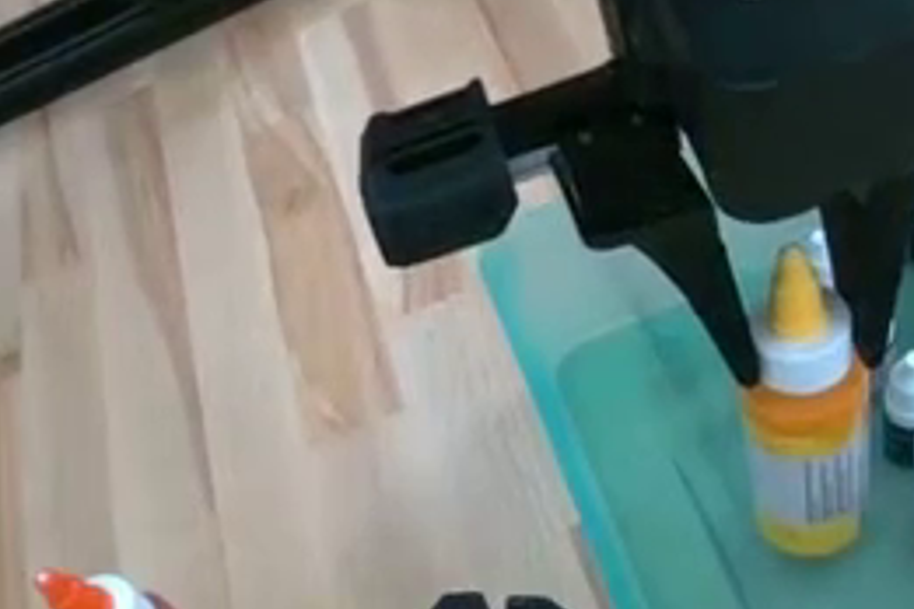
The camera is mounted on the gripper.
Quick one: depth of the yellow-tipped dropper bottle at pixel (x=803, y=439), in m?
Roughly 0.313 meters from the viewpoint.
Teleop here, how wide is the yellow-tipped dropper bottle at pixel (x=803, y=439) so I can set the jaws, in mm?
Roughly 34 millimeters.
